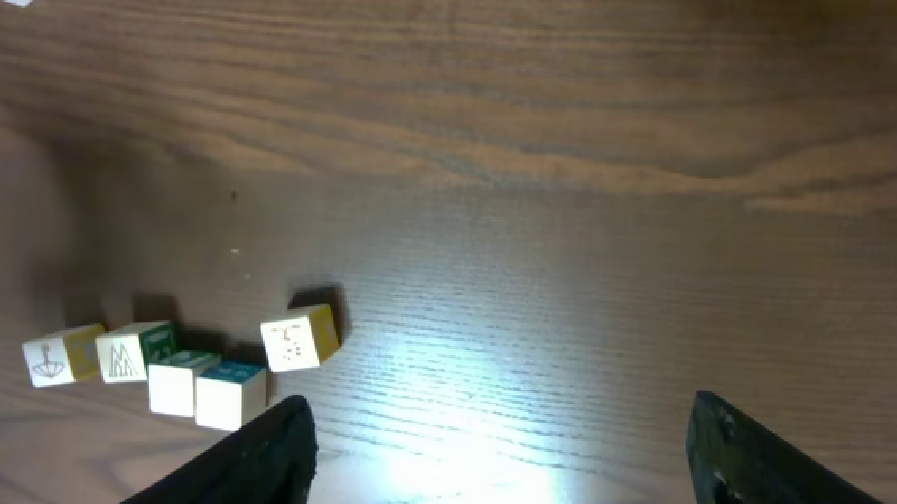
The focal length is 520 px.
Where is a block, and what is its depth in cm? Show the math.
Pixel: (61, 355)
Endpoints: (61, 332), (73, 381)
Size in the image = sqrt((73 - 61)^2 + (381 - 332)^2) = 50 px
True size ≈ 3.1 cm
Distance = focal length * true size / size in the image = 520 * 3.1 / 50 = 32.2 cm
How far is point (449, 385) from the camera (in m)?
0.316
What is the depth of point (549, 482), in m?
0.315
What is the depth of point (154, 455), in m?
0.352
